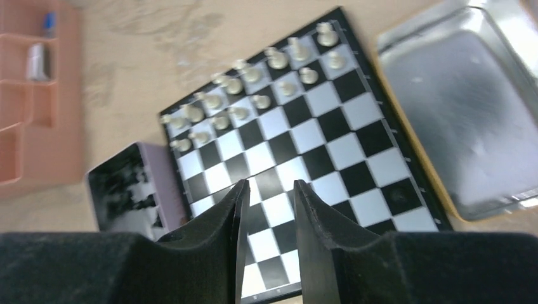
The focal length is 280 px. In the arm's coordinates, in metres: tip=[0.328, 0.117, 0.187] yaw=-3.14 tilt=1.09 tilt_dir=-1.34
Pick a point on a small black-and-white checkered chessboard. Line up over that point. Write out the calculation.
Small black-and-white checkered chessboard: pixel (325, 139)
Where the gripper would land: (332, 191)
Gap right in the picture ≈ -0.006 m
Gap up in the picture ≈ 0.056 m
Picture right, in the arm's axes = (cos(yaw), sin(yaw)) = (cos(-3.14), sin(-3.14)) = (-1.000, -0.002)
Picture up, in the arm's axes = (-sin(yaw), cos(yaw)) = (0.002, -1.000)
Move = gap right × picture right + gap up × picture up = -0.006 × (-1.000, -0.002) + 0.056 × (0.002, -1.000) = (0.006, -0.056) m
New position = tip + move = (0.328, 0.117) + (0.006, -0.056) = (0.334, 0.061) m
Distance to move = √(0.006² + (-0.056)²) = 0.056 m
Lined up to begin with (within 0.02 m)? 0.056 ≥ 0.02, so no
